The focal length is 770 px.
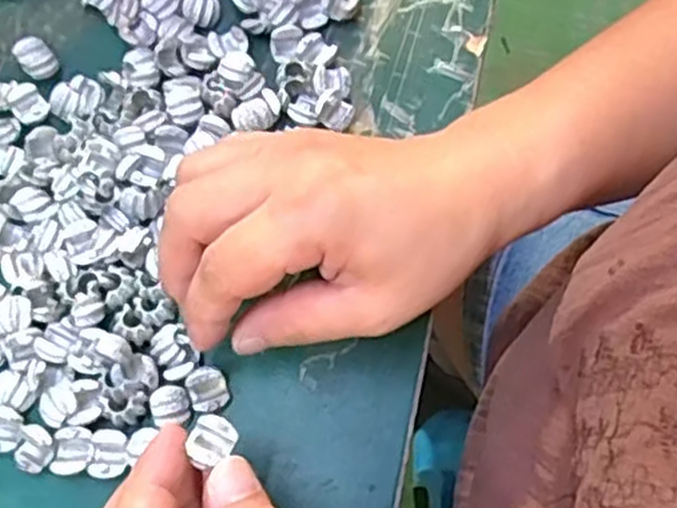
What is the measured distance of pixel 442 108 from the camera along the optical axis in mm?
341

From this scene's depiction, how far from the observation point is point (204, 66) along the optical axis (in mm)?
340

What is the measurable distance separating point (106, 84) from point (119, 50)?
0.020 metres

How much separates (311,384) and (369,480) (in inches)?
1.67

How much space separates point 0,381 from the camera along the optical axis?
0.298 m

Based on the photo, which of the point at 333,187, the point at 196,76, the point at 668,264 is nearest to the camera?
the point at 668,264

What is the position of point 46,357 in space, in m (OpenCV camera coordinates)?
(-0.112, 0.040, 0.297)

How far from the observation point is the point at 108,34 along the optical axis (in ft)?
1.157

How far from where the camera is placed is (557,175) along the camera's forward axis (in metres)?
0.265

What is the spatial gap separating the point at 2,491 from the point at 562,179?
0.235 metres

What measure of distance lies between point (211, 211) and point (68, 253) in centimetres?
8.5

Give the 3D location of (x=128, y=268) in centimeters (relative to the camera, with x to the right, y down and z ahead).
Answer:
(-8.4, 0.6, 30.8)

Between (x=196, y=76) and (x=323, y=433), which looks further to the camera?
(x=196, y=76)

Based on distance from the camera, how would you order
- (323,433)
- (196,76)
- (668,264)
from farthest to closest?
(196,76), (323,433), (668,264)

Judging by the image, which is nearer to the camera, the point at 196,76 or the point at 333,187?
the point at 333,187

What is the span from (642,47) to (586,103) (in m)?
0.037

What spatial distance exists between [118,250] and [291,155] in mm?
97

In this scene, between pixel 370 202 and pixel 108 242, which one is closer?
pixel 370 202

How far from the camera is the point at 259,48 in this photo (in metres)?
0.348

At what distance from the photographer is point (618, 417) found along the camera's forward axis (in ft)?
0.676

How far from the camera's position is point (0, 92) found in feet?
1.114

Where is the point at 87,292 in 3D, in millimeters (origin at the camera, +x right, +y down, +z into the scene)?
(-98, 15, 304)

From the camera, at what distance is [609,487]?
0.656ft
